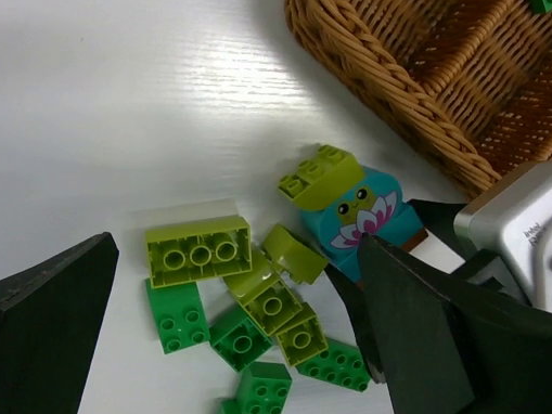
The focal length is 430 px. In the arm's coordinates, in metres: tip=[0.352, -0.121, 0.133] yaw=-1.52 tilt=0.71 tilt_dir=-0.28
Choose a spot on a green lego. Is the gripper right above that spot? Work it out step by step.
Green lego: at (201, 249)
Where the gripper would land: (188, 181)
Gap right in the picture ≈ 0.005 m
Gap up in the picture ≈ -0.042 m
Picture right, in the arm's axes = (cos(yaw), sin(yaw)) = (cos(-1.52), sin(-1.52)) = (0.051, -0.999)
Picture up, in the arm's axes = (-sin(yaw), cos(yaw)) = (0.999, 0.051)
Move = gap right · picture right + gap up · picture up = 0.005 · (0.051, -0.999) + (-0.042) · (0.999, 0.051) = (-0.042, -0.007) m
Goal = tip + move = (0.352, -0.121) + (-0.042, -0.007) = (0.310, -0.128) m
Distance to move = √((-0.042)² + (-0.007)²) = 0.043 m
Lined up (within 0.02 m)? 0.043 ≥ 0.02, so no
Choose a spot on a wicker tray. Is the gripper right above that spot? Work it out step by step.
Wicker tray: at (420, 18)
Where the gripper would land: (188, 181)
Gap right in the picture ≈ 0.151 m
Gap up in the picture ≈ 0.101 m
Picture right, in the arm's axes = (cos(yaw), sin(yaw)) = (cos(-1.52), sin(-1.52)) = (0.051, -0.999)
Picture up, in the arm's axes = (-sin(yaw), cos(yaw)) = (0.999, 0.051)
Move = gap right · picture right + gap up · picture up = 0.151 · (0.051, -0.999) + 0.101 · (0.999, 0.051) = (0.109, -0.146) m
Goal = tip + move = (0.352, -0.121) + (0.109, -0.146) = (0.461, -0.267) m
Distance to move = √(0.109² + (-0.146)²) = 0.182 m
Lined up (within 0.02 m)? 0.182 ≥ 0.02, so no
